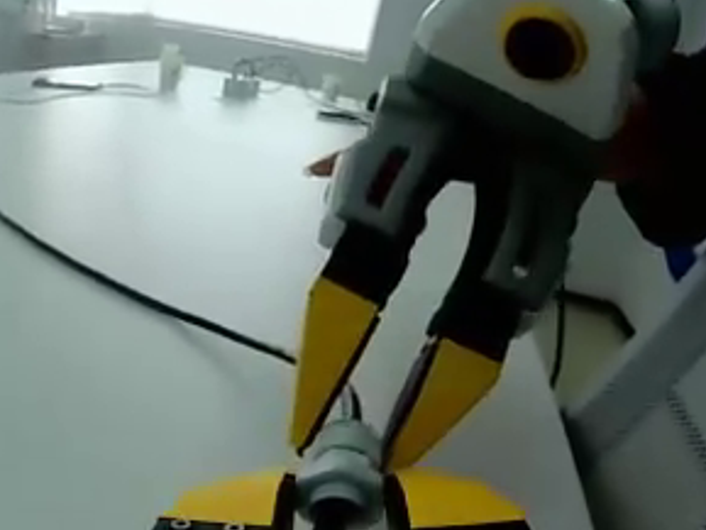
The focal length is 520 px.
The point at column 40, row 409 and the point at column 235, row 42: which of them is farther from the lens? Reply in plain English.
I think the point at column 235, row 42.
The point at column 98, row 394 vs the point at column 695, row 32: is the first one farther from the camera?
nope
Going by depth from the camera, is the point at column 506, row 379 the nearer one relative to the point at column 526, row 475?
nope
For this image, determine the depth of the point at column 189, row 284. Reply in plain English.
That's 36.6 centimetres.
What distance separates the point at column 526, row 475 from the point at column 506, row 379? Reply in plain English.
Just about 9.4 centimetres.
What's the straight distance from the point at column 98, row 394 over to the point at column 189, row 284? Reply in plain English.
Best guess: 13.9 centimetres.
What's the 3D distance the point at column 40, row 409 to the point at column 235, row 42? Reply in plain English.
238.0 centimetres or so.
